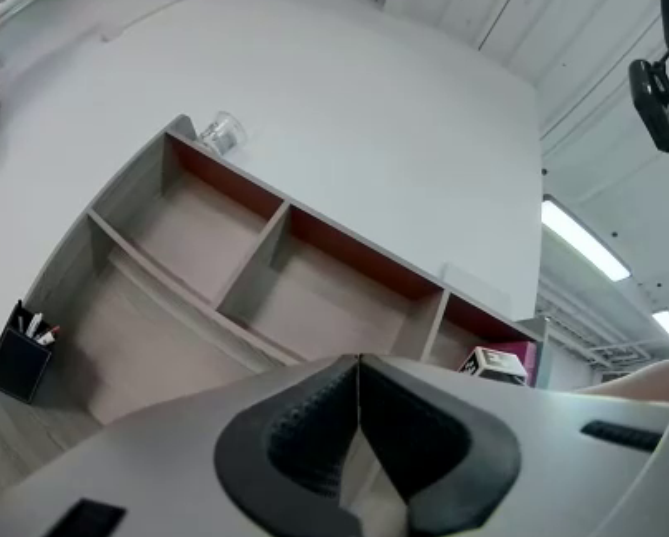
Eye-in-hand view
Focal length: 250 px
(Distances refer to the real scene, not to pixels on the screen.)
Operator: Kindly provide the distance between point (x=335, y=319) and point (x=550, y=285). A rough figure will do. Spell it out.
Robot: three hundred four centimetres
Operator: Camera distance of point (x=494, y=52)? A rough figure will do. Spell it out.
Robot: ninety-eight centimetres
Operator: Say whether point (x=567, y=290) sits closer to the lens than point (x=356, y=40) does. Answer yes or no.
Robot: no
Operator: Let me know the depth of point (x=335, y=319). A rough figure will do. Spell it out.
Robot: forty-nine centimetres
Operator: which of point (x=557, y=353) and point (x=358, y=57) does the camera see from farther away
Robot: point (x=557, y=353)
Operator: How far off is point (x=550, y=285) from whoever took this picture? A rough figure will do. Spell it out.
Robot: two hundred twenty-eight centimetres
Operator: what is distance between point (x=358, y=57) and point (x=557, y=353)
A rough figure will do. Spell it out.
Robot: five hundred two centimetres
